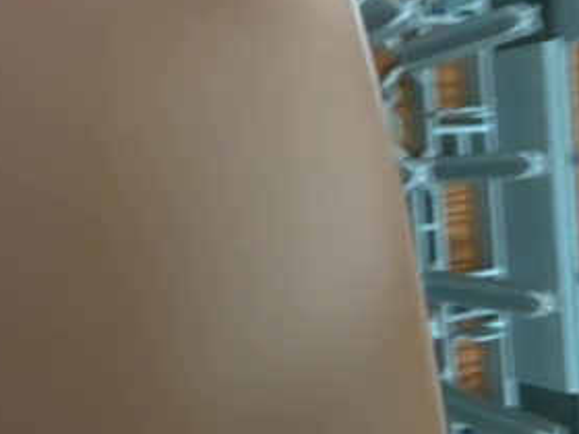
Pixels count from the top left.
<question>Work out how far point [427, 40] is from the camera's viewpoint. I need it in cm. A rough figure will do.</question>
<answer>29 centimeters</answer>
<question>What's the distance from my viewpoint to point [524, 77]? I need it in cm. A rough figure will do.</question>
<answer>30 centimeters</answer>
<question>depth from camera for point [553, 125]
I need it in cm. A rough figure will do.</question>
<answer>29 centimeters</answer>
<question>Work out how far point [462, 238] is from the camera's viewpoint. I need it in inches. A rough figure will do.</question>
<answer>13 inches</answer>
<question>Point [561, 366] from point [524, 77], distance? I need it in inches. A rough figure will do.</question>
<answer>5 inches</answer>
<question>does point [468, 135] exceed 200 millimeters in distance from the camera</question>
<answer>yes</answer>
